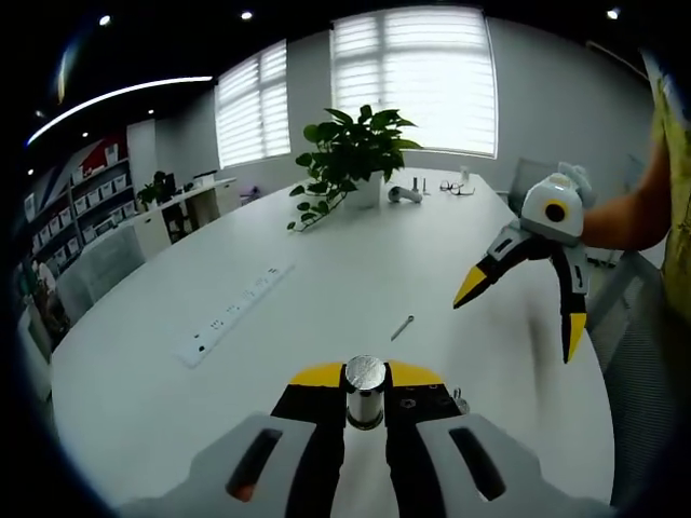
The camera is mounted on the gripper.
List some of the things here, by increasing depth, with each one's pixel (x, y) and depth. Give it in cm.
white power strip: [197, 346]; 26.5 cm
green potted plant: [351, 158]; 63.0 cm
black eyeglasses: [455, 188]; 103.7 cm
gray office chair: [529, 173]; 133.5 cm

